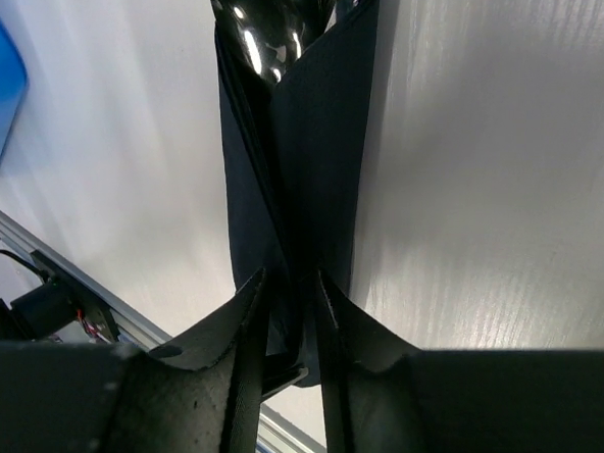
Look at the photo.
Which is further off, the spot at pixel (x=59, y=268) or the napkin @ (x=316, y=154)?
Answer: spot at pixel (x=59, y=268)
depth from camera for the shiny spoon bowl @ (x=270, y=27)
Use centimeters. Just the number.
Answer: 13.1
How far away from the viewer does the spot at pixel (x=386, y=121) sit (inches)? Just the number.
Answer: 5.4
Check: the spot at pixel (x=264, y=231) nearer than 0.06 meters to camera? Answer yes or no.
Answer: No.
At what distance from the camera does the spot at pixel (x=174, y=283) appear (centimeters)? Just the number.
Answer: 31.0
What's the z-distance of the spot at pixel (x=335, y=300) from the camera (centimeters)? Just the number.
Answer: 10.8
